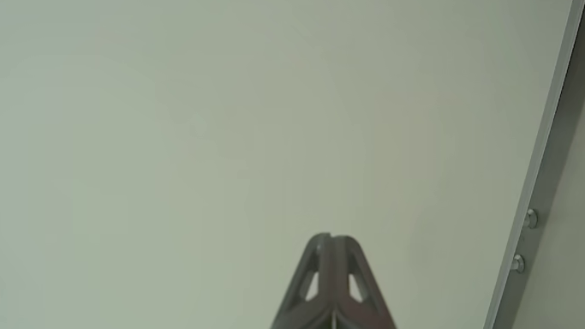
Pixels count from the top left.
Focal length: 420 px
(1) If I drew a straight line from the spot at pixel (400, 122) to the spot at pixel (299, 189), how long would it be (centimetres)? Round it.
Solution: Approximately 19 cm.
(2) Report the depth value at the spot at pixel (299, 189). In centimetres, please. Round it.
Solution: Approximately 68 cm.
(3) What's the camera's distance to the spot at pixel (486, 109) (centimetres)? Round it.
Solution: Approximately 64 cm.
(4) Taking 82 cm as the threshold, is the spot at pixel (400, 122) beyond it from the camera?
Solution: No.
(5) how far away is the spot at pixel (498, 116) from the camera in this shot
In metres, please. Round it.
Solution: Approximately 0.65 m.
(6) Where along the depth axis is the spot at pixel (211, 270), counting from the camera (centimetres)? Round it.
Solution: Approximately 73 cm.
